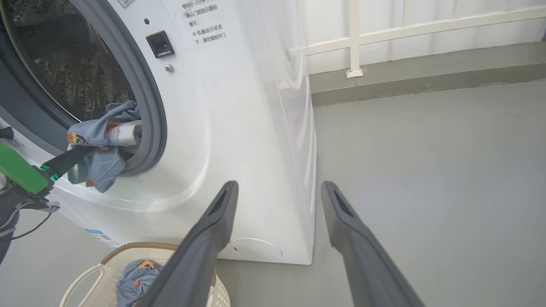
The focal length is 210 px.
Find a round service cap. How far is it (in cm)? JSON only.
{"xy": [256, 250], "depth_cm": 40.8}
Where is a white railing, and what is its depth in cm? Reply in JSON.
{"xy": [354, 39], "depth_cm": 82.8}
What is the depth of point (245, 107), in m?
0.21
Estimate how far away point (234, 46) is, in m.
0.17
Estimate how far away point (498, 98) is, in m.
0.71
